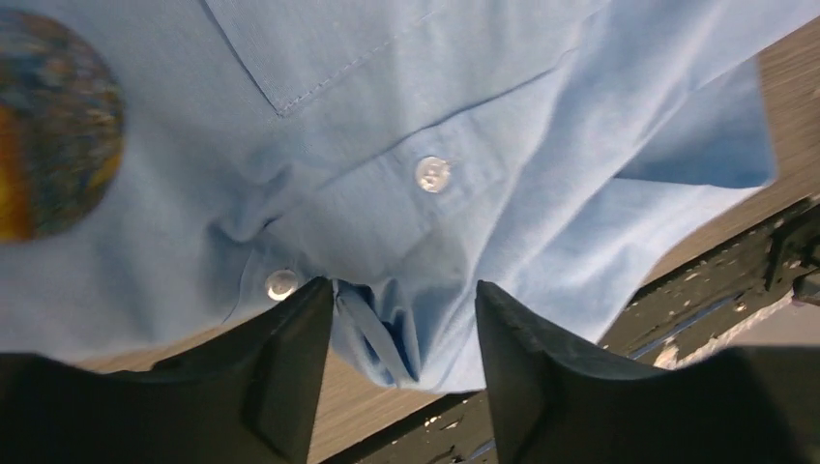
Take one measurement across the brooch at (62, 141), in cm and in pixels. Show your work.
True size ≈ 4.6 cm
Opposite edges: (62, 24), (62, 231)
Size in pixels = 231 - 24 = 207 px
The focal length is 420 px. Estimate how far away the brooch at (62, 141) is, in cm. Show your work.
Depth = focal length · true size / size in pixels = 420 · 4.6 / 207 = 9.3 cm
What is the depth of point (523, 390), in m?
0.09
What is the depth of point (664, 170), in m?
0.24
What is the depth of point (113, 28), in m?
0.10
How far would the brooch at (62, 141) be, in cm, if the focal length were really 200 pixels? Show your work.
Depth = focal length · true size / size in pixels = 200 · 4.6 / 207 = 4.4 cm
